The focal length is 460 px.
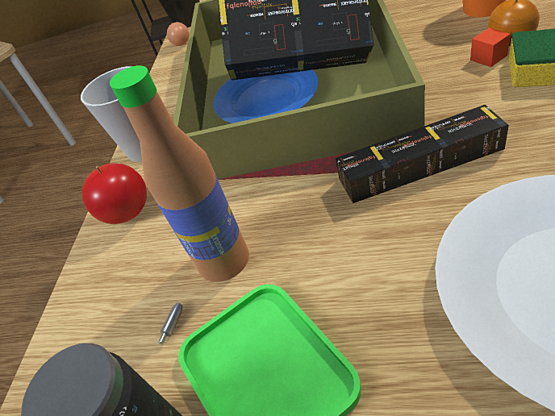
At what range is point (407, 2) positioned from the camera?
31.65 inches

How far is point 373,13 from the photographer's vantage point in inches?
28.59

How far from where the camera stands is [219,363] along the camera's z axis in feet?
1.37

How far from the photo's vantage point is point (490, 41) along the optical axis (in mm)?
612

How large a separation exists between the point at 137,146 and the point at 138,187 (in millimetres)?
109

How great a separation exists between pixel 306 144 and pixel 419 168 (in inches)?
5.43

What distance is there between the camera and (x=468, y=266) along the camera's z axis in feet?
1.37

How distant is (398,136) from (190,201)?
0.843 feet

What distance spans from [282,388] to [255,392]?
0.02 m

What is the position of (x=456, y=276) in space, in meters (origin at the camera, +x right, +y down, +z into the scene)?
(0.158, 0.060, 0.410)

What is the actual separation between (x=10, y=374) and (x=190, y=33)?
42.52 inches

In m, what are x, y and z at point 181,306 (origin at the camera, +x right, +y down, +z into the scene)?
(-0.098, 0.101, 0.465)

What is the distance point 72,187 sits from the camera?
1777mm

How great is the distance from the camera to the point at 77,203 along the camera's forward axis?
5.577 ft

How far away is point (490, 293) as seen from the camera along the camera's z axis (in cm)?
40.3

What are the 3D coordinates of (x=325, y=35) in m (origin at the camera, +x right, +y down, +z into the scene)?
(0.065, -0.236, 0.631)

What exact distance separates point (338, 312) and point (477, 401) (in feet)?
0.43

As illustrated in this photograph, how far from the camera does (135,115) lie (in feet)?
1.15
